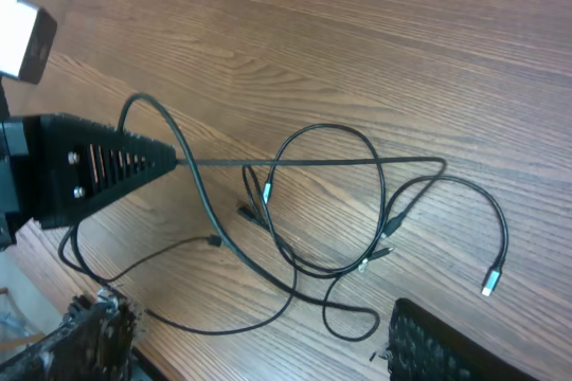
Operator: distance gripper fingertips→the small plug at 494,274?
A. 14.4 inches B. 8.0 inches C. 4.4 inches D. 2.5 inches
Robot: A
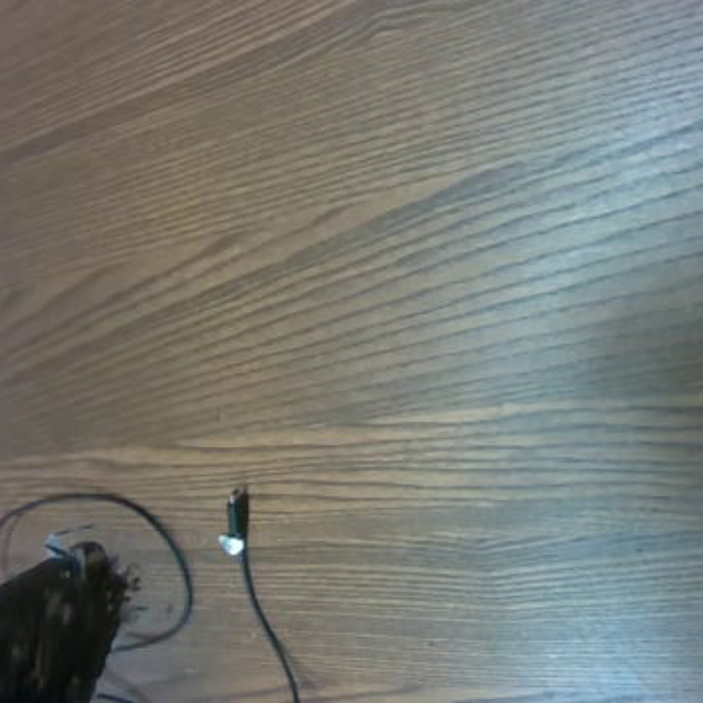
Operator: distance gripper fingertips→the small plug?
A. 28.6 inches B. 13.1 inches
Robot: B
